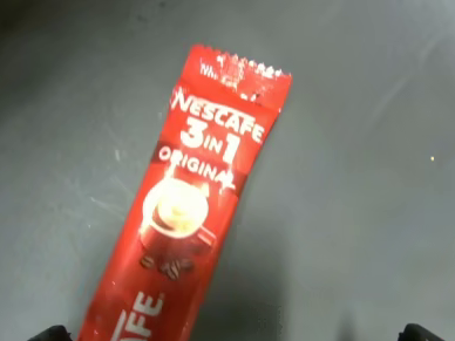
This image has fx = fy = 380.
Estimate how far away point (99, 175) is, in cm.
12.0
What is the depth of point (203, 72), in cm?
12.5
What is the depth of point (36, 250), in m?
0.115
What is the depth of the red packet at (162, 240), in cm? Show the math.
Actual size ≈ 3.0 cm
Opposite edges: (125, 225), (216, 262)
Apparent size = √((216 - 125)² + (262 - 225)²) = 98 px
Distance = focal length × actual size / apparent size = 380 × 3.0 / 98 = 11.6 cm
